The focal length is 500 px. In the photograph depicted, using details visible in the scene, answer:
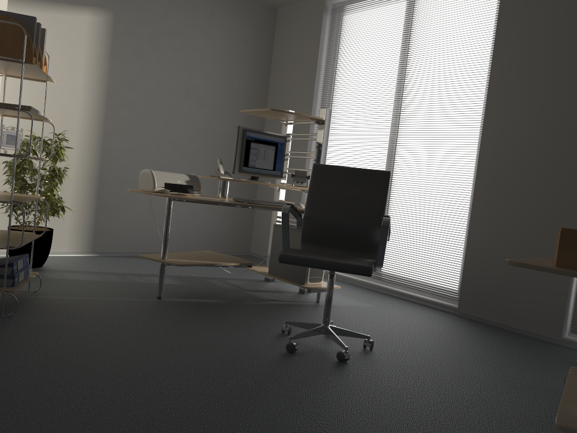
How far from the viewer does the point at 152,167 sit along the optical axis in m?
5.18

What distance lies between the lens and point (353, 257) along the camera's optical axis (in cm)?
263

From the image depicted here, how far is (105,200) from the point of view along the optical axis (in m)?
4.89

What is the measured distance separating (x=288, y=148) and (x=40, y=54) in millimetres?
1965

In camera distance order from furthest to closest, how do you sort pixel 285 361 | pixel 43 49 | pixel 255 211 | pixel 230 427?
pixel 255 211, pixel 43 49, pixel 285 361, pixel 230 427

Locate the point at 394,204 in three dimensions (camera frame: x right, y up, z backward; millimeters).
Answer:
(1027, 117, -4832)

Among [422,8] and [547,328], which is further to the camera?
[422,8]

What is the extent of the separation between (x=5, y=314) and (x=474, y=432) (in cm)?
245

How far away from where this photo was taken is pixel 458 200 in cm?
422

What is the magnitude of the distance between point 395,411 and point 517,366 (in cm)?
119

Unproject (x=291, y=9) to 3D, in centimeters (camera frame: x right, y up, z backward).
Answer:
(4, 241, -581)

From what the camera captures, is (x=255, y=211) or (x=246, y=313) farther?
(x=255, y=211)

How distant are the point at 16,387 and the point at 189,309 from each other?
1.44m

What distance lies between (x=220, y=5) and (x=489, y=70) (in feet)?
9.81

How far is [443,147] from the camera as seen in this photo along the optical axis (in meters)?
4.47

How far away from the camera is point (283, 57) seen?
5.88 m

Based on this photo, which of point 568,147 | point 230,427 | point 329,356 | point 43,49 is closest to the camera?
point 230,427

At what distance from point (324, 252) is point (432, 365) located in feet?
2.88

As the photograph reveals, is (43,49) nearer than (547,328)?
Yes

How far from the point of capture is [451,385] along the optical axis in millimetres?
2462

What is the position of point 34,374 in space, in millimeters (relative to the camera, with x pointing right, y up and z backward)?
(-1038, -644, -2044)

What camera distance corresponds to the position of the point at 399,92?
4.71m

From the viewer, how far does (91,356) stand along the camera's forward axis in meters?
2.30
